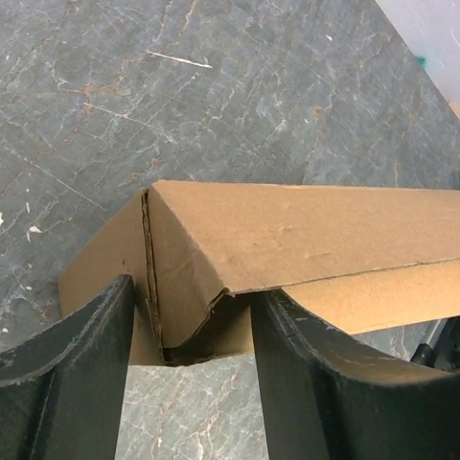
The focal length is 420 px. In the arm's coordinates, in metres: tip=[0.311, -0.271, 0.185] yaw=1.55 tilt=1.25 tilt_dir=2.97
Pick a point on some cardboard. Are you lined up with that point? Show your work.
Cardboard: at (388, 258)
Where the gripper would land, going straight down: (190, 282)
Error right in the picture ≈ 0.059 m
Error up in the picture ≈ 0.006 m
Picture right, in the arm's axes = (cos(yaw), sin(yaw)) = (cos(1.55), sin(1.55)) = (0.021, 1.000)
Picture up, in the arm's axes = (-sin(yaw), cos(yaw)) = (-1.000, 0.021)
Move = error right × picture right + error up × picture up = 0.059 × (0.021, 1.000) + 0.006 × (-1.000, 0.021) = (-0.005, 0.059) m
Target = tip + move = (0.311, -0.271) + (-0.005, 0.059) = (0.306, -0.212) m
Length of the move = √((-0.005)² + 0.059²) = 0.059 m
Lined up (within 0.02 m)? 0.059 ≥ 0.02, so no
